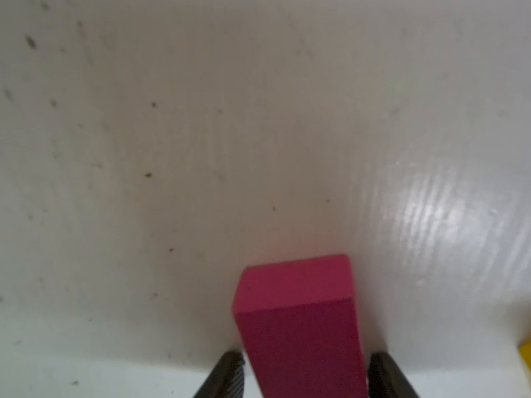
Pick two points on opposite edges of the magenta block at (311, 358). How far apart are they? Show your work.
Actual size ≈ 2.8 cm
Edges: (252, 366), (362, 352)
Apparent size = √((362 - 252)² + (366 - 352)²) = 111 px
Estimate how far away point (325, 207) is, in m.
0.071
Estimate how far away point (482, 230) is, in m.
0.073
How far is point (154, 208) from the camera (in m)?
0.070
